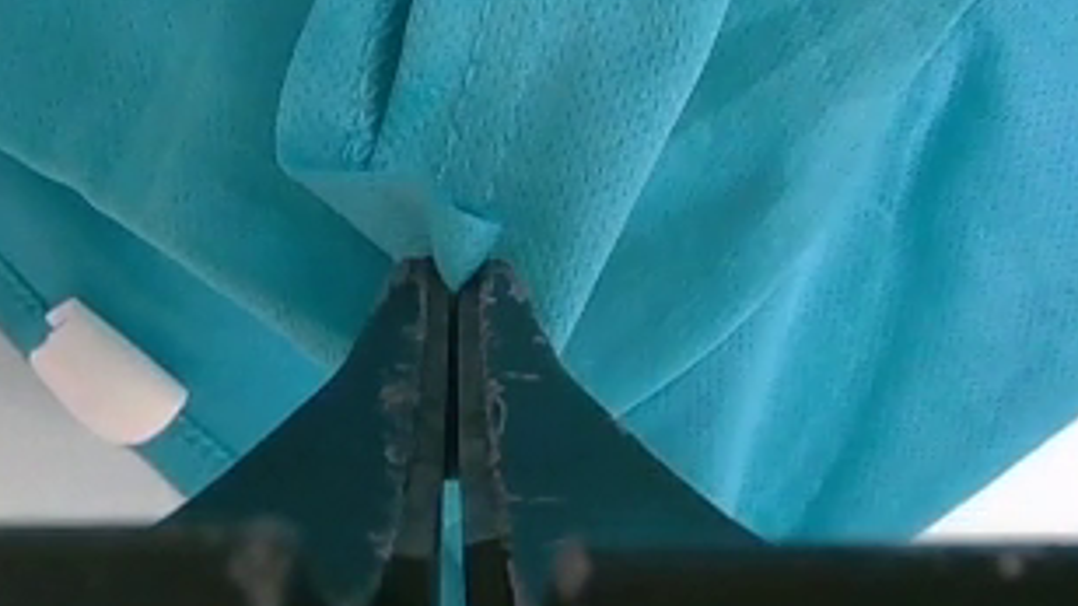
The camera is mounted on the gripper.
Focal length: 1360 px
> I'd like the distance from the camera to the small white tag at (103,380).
22 centimetres.
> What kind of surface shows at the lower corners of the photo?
A plain, pale surface that looks white or light grey shows there.
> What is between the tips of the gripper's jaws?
A small fold of the teal cloth is between the jaw tips.
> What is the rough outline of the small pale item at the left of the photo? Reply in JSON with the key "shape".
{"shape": "rounded rectangle"}
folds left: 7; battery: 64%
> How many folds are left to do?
There are 7 folds left to do.
